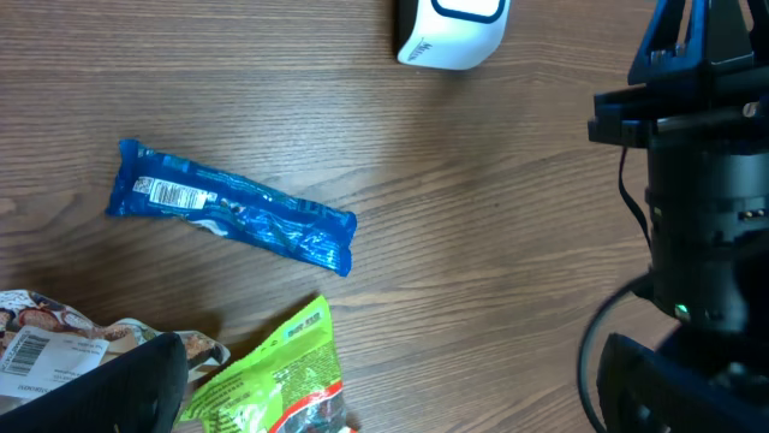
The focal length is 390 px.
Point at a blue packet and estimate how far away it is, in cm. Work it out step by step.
Position in the image: (170, 187)
Endpoints: (117, 176), (352, 237)
Span in pixels = sqrt((352 - 117)^2 + (237 - 176)^2) = 243 px
Physical span ≈ 18.7 cm
Depth = focal length * physical span / span in pixels = 390 * 18.7 / 243 = 30.0 cm
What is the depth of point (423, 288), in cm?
40.3
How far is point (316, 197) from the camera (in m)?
0.359
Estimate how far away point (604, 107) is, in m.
0.224
